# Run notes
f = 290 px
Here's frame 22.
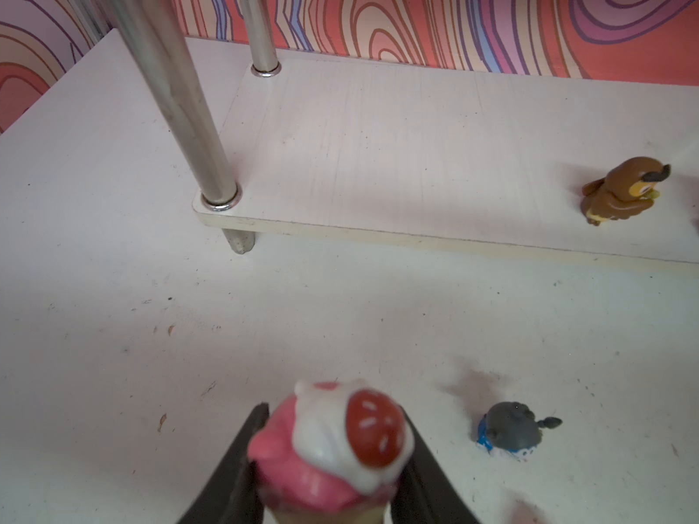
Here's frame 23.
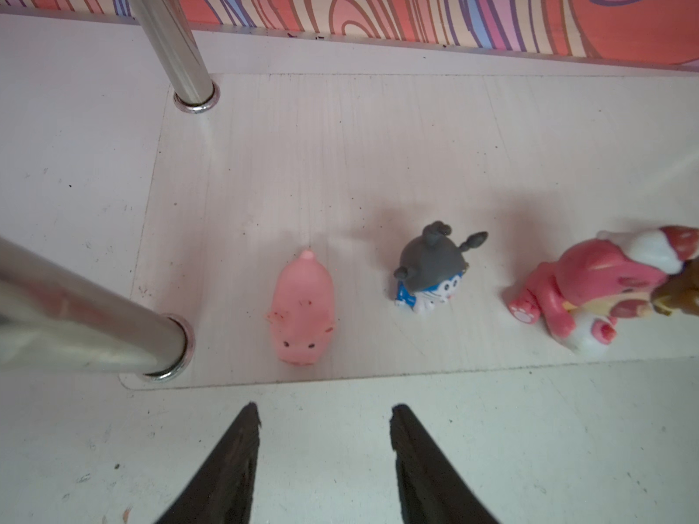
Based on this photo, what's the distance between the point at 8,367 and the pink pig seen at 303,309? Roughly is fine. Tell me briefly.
Roughly 9 centimetres.
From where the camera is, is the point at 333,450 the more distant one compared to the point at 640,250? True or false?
True
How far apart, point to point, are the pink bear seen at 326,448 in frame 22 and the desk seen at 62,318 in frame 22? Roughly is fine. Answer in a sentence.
I'd say 29 centimetres.
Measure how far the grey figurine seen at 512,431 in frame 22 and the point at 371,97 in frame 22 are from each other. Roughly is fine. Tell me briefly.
27 centimetres or so.
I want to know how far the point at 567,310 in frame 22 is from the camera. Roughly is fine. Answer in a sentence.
It's roughly 27 centimetres from the lens.
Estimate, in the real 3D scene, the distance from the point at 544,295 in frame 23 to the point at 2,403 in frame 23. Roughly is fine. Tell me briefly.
Somewhere around 33 centimetres.
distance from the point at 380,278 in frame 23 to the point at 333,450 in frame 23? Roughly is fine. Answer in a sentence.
It comes to 11 centimetres.
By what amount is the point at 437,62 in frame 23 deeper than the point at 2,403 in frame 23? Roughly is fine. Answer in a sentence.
It's 16 centimetres farther away.
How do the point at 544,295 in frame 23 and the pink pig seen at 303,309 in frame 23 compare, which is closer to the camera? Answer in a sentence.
The pink pig seen at 303,309 in frame 23 is nearer.
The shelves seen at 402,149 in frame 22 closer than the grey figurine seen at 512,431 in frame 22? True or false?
False
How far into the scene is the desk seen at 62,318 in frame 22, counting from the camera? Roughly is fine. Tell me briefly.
Maybe 23 centimetres.
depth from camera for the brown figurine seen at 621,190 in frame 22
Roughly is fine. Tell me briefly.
Close to 20 centimetres.
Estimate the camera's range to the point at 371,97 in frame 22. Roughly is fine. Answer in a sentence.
That's 28 centimetres.
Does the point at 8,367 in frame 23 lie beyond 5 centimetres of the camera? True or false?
True
